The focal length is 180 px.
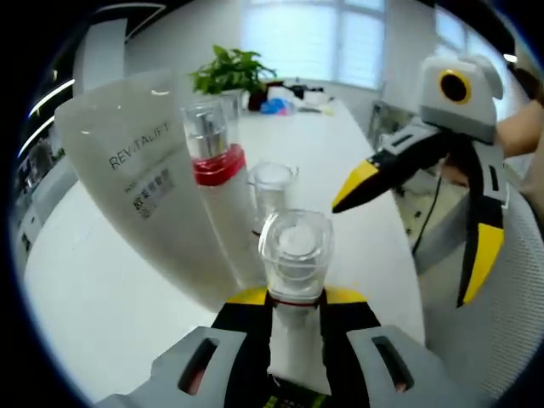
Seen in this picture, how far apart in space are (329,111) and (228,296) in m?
0.884

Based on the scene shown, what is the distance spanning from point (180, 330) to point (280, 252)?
156 mm

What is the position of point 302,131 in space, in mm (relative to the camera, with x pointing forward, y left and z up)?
(534, -42, 246)

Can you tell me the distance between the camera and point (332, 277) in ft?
0.588

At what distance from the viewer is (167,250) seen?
64mm

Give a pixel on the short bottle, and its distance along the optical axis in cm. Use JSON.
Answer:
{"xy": [272, 187], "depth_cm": 9.7}

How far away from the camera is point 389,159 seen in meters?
0.121

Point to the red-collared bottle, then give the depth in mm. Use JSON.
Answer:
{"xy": [217, 191], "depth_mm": 97}

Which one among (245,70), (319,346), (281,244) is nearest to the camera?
(281,244)

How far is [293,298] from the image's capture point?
0.262 ft

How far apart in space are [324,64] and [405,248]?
2118 millimetres

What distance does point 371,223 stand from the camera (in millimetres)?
239

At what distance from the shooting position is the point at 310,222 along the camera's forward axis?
0.072m

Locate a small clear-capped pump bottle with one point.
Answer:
(295, 255)

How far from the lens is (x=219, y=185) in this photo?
9.6 centimetres

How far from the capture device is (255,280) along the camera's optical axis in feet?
0.560

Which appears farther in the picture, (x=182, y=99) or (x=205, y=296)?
(x=182, y=99)

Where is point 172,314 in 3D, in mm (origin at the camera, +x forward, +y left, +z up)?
(132, 120, -108)

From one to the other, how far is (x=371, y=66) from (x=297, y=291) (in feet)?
7.598

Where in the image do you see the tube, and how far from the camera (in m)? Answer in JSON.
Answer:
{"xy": [140, 200], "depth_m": 0.049}

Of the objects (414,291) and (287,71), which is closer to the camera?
(414,291)
